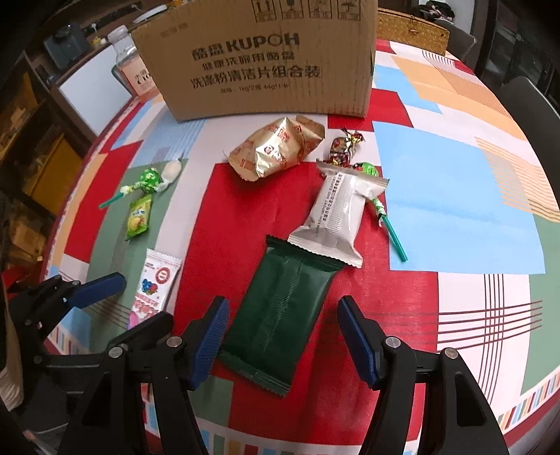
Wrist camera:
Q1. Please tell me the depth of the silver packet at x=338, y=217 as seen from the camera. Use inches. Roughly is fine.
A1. I'd estimate 5 in.

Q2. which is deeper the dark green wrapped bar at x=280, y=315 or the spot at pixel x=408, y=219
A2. The spot at pixel x=408, y=219, it's more distant.

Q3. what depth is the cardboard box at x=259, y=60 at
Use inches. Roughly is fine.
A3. The cardboard box at x=259, y=60 sits about 6 in away.

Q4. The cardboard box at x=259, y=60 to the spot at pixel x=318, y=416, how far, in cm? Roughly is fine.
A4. They're about 28 cm apart.

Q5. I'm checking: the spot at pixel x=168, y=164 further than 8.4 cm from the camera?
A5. yes

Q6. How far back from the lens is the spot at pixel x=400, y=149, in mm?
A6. 169 mm, roughly.

